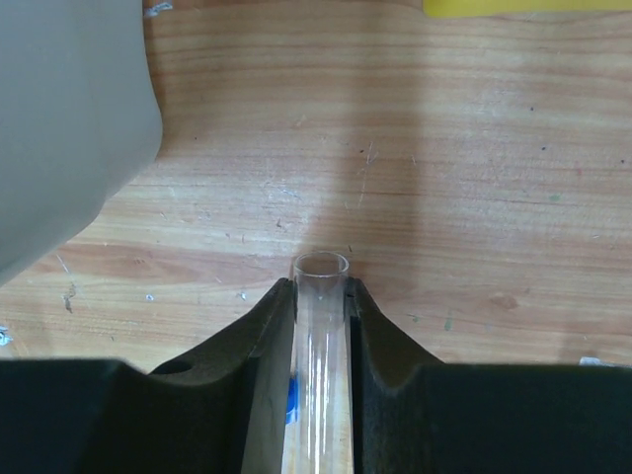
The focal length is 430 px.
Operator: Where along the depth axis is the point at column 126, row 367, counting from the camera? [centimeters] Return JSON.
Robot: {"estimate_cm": 3.4}
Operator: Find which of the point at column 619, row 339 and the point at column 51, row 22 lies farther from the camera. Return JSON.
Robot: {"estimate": "point at column 619, row 339"}
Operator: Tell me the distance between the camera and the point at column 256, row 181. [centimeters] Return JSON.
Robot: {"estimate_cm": 14.2}
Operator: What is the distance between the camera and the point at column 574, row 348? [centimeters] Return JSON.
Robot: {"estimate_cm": 14.3}
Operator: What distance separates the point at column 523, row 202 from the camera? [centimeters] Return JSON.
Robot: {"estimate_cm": 12.7}
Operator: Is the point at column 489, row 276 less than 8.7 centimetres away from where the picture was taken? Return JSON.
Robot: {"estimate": false}
